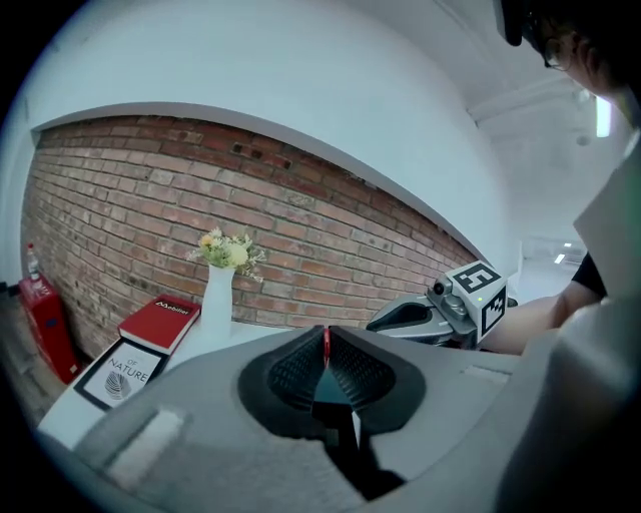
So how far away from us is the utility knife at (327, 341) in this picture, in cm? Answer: 10 cm
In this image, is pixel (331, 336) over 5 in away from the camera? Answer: no
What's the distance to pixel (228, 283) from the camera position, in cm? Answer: 39 cm
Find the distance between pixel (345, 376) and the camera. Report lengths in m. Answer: 0.08 m
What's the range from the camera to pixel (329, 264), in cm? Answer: 61 cm
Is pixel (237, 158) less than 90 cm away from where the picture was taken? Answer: yes
